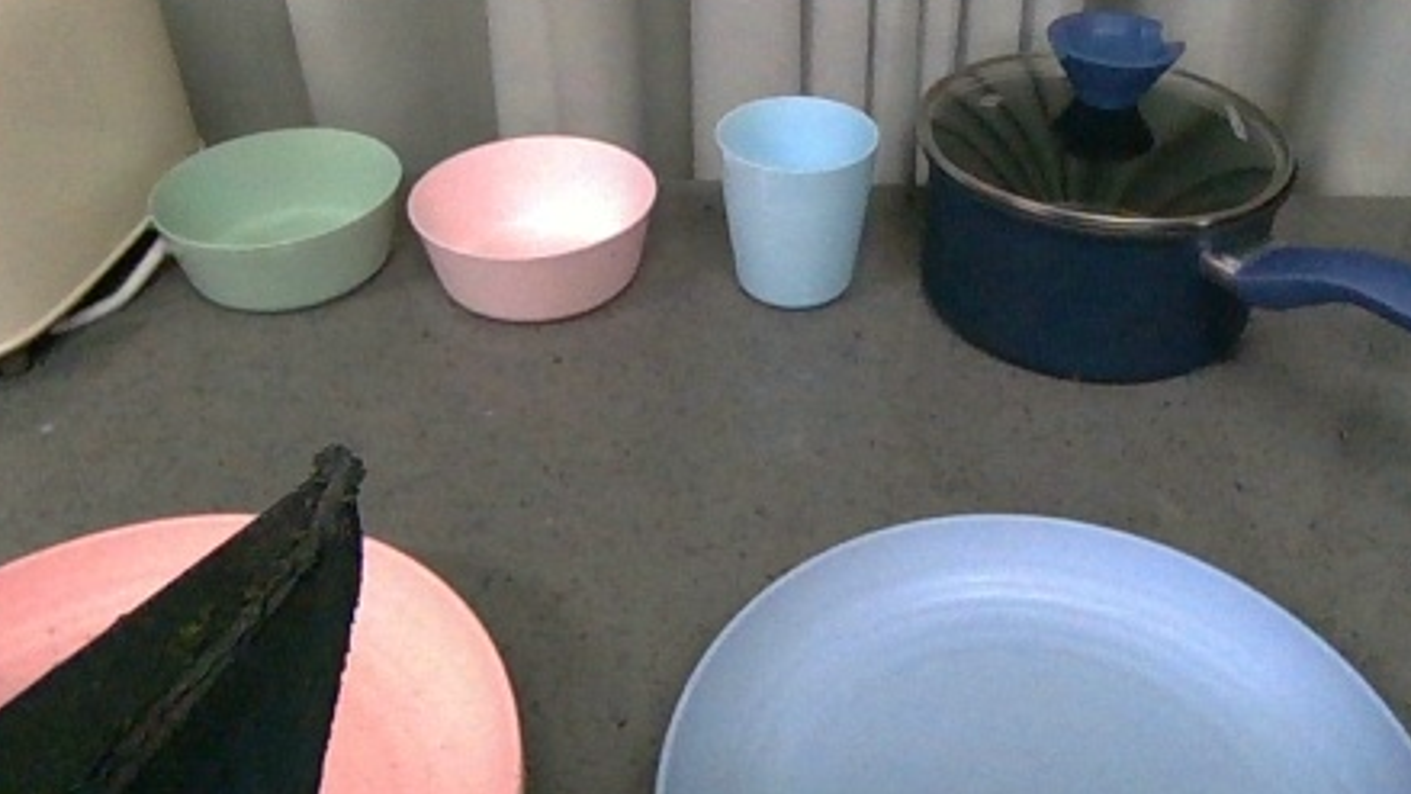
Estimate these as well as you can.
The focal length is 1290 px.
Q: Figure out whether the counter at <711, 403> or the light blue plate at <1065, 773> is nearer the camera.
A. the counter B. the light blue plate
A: B
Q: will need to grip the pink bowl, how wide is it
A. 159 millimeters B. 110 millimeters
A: B
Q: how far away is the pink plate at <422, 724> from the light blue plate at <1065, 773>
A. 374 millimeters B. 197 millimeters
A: B
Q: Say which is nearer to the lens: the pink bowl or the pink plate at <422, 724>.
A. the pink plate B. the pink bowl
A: A
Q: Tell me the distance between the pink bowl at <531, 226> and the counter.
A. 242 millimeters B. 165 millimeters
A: B
